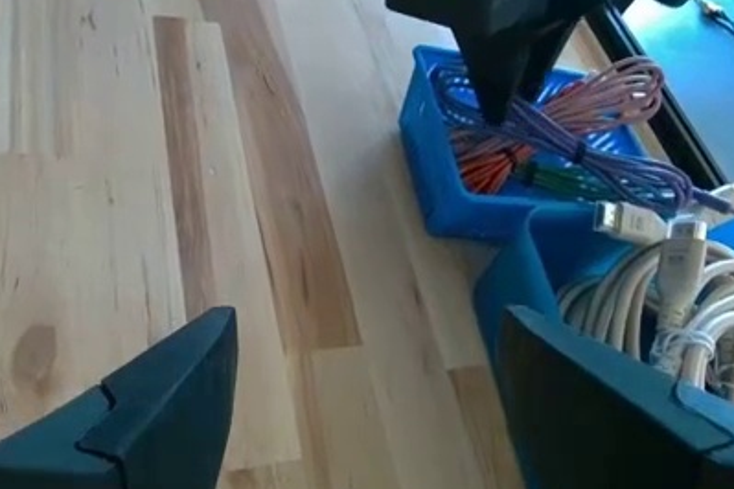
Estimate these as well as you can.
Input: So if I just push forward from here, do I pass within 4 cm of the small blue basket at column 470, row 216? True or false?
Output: false
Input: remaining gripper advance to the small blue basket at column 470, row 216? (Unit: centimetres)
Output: 21.8
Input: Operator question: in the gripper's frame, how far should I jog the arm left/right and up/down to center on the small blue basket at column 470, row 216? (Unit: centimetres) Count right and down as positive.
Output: (7.2, 5.7)
